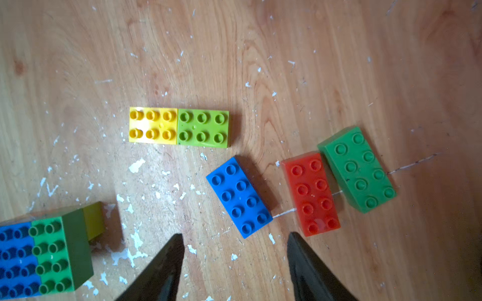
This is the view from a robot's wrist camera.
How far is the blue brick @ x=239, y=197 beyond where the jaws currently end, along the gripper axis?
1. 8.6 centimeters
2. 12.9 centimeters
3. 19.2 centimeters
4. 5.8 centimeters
4. 5.8 centimeters
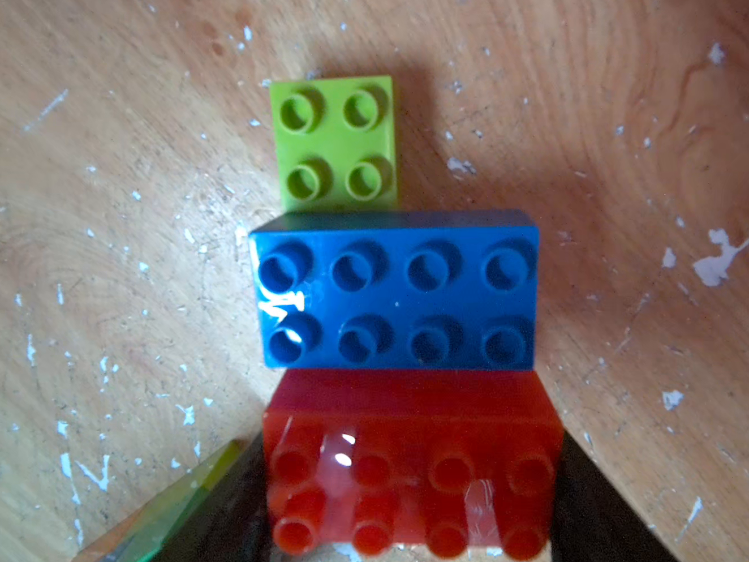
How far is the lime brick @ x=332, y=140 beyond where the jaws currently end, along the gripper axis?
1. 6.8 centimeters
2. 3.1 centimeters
2. 3.1 centimeters
